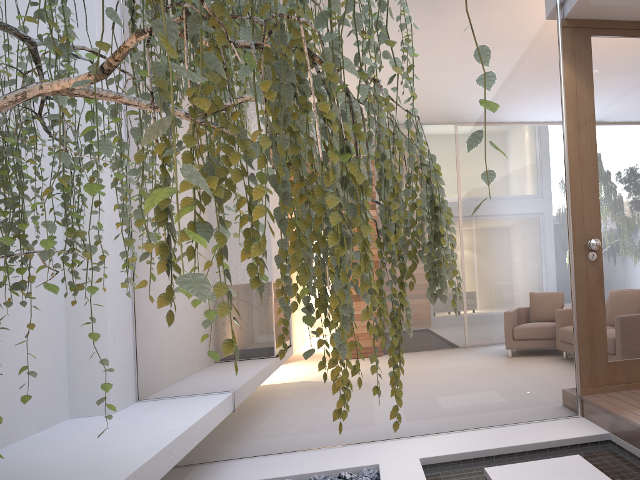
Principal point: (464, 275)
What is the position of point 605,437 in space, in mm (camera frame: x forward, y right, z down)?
(3020, 811, 929)

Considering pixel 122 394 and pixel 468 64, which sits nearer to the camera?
pixel 122 394

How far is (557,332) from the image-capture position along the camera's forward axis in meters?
3.39

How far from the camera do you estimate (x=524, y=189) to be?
11.0 feet

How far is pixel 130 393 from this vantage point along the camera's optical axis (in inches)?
111

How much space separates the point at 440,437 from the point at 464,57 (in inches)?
92.6

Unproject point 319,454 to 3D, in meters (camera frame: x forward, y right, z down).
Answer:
(2.98, -0.83, 1.02)

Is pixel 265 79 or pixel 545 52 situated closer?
pixel 265 79

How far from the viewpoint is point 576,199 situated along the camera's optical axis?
342cm

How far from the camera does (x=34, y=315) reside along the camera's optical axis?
2.33m

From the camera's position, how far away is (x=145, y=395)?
9.53 feet

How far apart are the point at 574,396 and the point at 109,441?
2.49 m

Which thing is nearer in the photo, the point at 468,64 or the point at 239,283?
the point at 239,283

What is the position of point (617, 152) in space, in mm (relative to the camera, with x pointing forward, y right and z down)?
(3503, 979, -822)

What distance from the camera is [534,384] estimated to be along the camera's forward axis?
11.0ft

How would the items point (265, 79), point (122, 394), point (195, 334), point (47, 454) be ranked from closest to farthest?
point (265, 79) → point (47, 454) → point (122, 394) → point (195, 334)

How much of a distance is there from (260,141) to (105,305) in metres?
2.49

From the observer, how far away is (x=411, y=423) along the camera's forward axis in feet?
10.5

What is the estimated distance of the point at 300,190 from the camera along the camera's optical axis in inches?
33.7

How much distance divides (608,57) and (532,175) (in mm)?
971

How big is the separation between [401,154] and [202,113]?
0.44 m

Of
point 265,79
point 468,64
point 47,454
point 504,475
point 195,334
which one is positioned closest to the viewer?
point 265,79

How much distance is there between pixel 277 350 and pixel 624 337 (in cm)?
218
